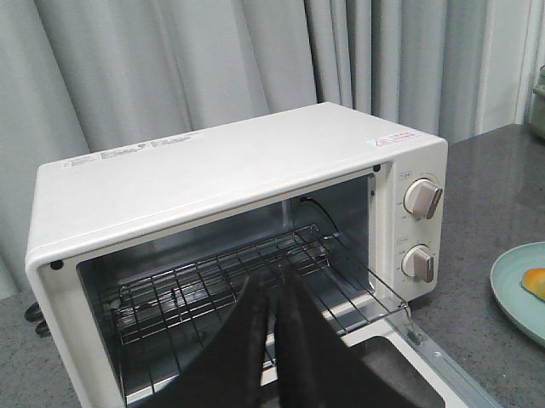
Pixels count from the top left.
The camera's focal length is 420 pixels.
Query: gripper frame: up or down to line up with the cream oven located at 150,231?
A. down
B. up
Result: A. down
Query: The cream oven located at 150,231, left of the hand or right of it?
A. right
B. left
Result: B. left
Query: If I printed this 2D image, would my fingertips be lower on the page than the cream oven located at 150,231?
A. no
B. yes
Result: B. yes
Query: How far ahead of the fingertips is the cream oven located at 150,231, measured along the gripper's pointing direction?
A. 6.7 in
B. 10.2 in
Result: A. 6.7 in
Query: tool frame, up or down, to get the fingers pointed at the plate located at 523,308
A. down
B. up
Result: A. down
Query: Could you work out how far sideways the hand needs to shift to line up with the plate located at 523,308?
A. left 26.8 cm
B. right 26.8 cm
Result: B. right 26.8 cm
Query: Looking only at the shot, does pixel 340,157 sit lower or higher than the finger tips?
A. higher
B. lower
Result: A. higher
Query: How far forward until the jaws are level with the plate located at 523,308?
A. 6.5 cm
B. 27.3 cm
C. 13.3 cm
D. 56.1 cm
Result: B. 27.3 cm
